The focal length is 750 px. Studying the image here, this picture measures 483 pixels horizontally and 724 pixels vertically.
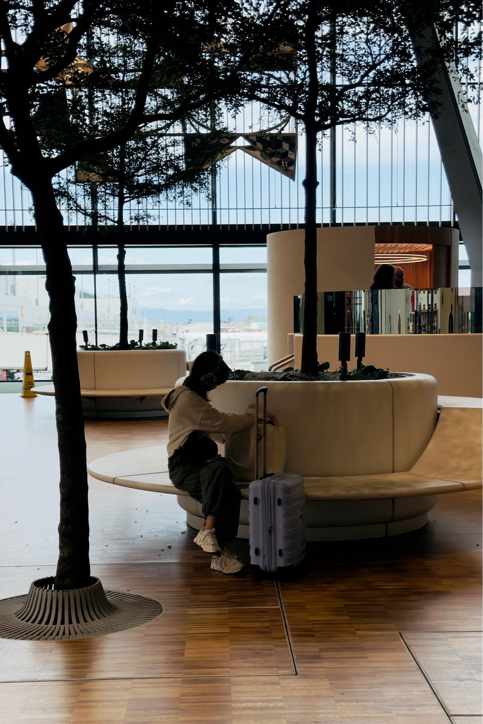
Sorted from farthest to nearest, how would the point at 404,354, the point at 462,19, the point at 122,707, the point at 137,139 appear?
the point at 137,139 > the point at 404,354 > the point at 462,19 > the point at 122,707

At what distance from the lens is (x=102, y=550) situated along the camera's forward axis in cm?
441

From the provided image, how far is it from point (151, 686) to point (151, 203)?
14.5 meters

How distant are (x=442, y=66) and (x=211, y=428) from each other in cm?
306

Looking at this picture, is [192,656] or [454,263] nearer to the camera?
[192,656]

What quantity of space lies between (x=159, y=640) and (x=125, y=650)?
0.16 metres

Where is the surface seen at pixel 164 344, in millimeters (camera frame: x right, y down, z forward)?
(-1303, -291, 12664)

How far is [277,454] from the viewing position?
422cm

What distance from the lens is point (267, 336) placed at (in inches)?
594

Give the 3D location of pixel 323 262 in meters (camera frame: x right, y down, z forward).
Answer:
(1.37, -1.66, 12.48)

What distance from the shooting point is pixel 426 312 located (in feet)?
27.3

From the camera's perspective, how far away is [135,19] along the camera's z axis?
11.6ft

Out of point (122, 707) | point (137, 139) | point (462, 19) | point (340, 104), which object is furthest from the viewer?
point (137, 139)

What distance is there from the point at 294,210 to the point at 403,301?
9.53m

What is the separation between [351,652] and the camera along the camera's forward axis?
2947 millimetres

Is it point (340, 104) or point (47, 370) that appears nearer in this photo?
point (340, 104)

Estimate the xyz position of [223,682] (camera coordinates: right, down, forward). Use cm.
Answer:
(-7, 115, 269)

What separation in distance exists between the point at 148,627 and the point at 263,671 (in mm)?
670

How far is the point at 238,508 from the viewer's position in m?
4.08

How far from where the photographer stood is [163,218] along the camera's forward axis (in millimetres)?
17062

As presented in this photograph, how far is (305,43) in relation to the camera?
465cm

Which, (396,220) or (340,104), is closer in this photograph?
(340,104)

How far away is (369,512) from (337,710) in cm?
203
